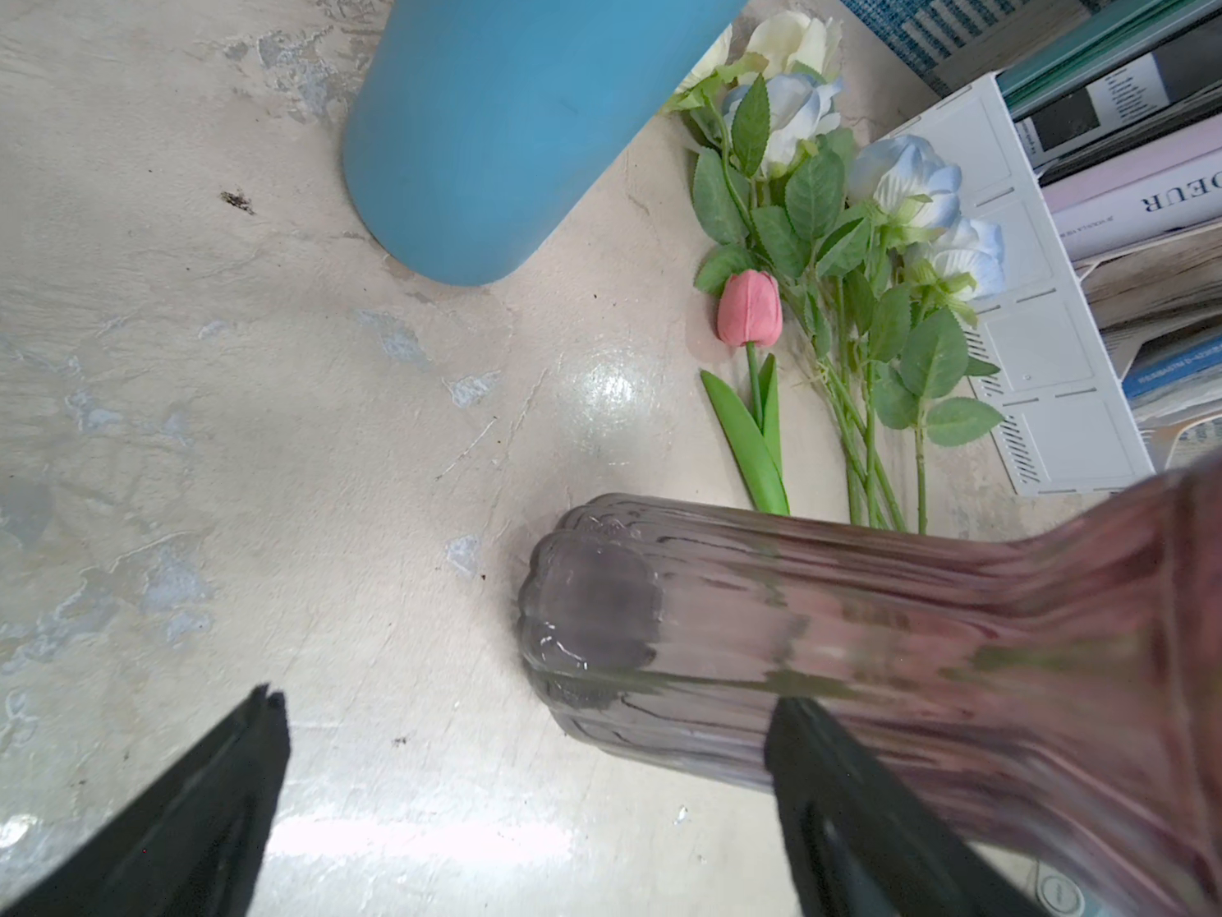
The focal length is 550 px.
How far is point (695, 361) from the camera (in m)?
0.33
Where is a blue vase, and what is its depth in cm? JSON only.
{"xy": [546, 33], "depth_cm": 14.1}
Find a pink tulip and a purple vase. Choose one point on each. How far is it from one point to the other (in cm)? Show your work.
Pink tulip: at (749, 304), depth ≈ 31.9 cm
Purple vase: at (1012, 653), depth ≈ 10.5 cm
Offset across the image ≈ 10.7 cm
Depth offset = 31.9 - 10.5 = 21.4 cm
Total distance = sqrt(offset across the image^2 + depth offset^2) = sqrt(10.7^2 + 21.4^2) = 23.9 cm
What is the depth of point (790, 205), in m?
0.35
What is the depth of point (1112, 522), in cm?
10.0
